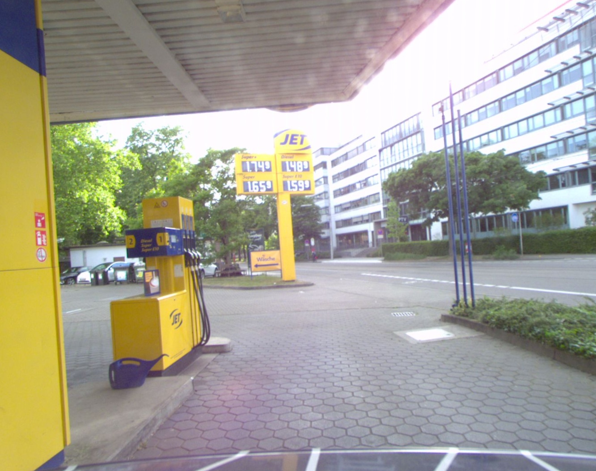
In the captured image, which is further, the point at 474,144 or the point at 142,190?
the point at 142,190

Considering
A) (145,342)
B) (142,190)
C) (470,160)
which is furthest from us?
(142,190)

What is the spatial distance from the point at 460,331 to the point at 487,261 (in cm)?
2353

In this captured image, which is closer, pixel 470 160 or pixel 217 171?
pixel 217 171

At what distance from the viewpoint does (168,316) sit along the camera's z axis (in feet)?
16.6

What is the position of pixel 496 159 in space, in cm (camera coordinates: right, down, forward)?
(1485, -563, 2961)

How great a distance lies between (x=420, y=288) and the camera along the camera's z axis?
1665cm

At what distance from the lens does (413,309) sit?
11011 mm

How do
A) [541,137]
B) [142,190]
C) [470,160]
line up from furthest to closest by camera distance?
[142,190] > [541,137] > [470,160]

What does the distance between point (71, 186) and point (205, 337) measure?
34.7 metres

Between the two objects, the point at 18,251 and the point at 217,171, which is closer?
the point at 18,251

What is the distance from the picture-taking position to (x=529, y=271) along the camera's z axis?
64.5 feet

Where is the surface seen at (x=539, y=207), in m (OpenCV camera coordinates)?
(23.98, -2.72, 39.11)

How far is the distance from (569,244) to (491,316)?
26292 mm

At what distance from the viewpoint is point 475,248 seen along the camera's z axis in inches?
1455

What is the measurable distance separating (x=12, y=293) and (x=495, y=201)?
3106 cm

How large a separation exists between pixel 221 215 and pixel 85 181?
1821 cm

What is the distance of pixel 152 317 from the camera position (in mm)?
4660

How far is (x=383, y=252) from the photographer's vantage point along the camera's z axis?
51.9 m

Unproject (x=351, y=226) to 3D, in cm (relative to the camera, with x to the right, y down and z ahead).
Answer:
(1049, -170, 7704)

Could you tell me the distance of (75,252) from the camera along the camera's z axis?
36.5 m

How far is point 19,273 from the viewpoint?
8.49ft

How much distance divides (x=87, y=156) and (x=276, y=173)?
3245cm
